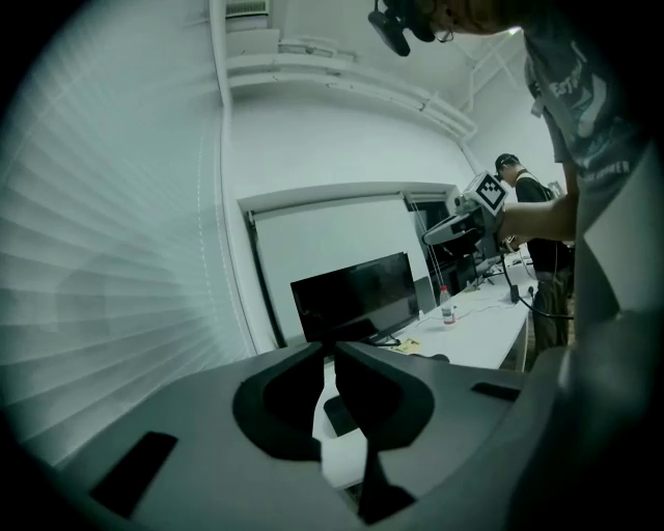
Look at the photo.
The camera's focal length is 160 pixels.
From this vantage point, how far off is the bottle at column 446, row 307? The camera is 26.1 inches from the bottle at column 446, row 307.
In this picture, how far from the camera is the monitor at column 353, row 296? Close to 27.2 inches.
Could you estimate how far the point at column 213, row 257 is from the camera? Maybe 15.8 inches.
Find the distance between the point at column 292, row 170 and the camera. Maybe 36.0 inches.
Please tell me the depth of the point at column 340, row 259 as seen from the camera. About 41.3 inches.
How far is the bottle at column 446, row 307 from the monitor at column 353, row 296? 19.0 inches or so.
